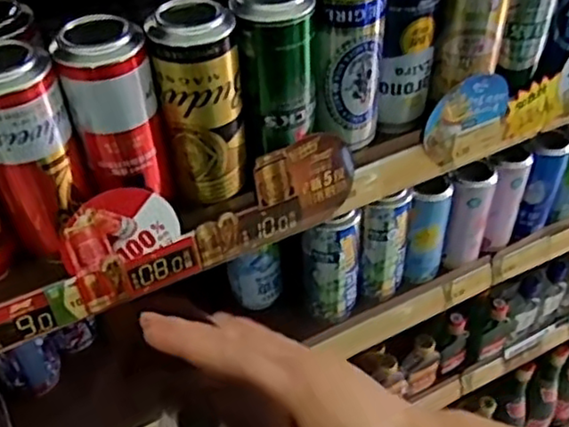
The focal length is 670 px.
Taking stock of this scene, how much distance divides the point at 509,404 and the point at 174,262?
34.61 inches

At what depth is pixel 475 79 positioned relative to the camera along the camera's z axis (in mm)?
619

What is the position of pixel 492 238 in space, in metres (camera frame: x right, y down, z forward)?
(0.268, 0.033, 0.853)

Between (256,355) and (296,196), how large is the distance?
0.922 ft

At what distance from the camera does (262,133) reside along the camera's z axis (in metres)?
0.56

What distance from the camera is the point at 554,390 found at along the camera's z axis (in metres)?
1.24

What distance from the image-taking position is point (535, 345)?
110.2cm

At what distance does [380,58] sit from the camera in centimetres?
58.1

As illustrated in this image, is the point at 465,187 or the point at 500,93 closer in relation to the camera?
the point at 500,93

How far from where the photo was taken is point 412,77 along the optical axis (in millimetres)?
604

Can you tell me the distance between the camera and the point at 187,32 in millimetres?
477

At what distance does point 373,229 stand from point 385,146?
11.9 cm

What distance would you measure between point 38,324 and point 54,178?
0.397ft

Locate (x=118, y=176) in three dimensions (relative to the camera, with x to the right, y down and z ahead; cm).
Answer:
(-12.7, -2.7, 51.8)

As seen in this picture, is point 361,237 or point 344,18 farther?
point 361,237

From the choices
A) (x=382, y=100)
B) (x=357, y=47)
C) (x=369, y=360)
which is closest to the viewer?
(x=357, y=47)

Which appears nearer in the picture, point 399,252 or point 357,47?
point 357,47

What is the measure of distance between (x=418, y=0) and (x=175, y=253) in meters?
0.29

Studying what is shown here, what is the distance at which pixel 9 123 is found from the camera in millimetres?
448

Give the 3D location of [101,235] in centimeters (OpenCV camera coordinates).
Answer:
(-14.2, 1.8, 52.1)

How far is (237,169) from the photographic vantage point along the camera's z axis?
1.837ft

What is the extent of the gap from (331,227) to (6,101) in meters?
0.35

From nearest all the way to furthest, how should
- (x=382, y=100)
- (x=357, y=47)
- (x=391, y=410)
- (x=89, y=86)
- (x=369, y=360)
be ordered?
(x=391, y=410) → (x=89, y=86) → (x=357, y=47) → (x=382, y=100) → (x=369, y=360)
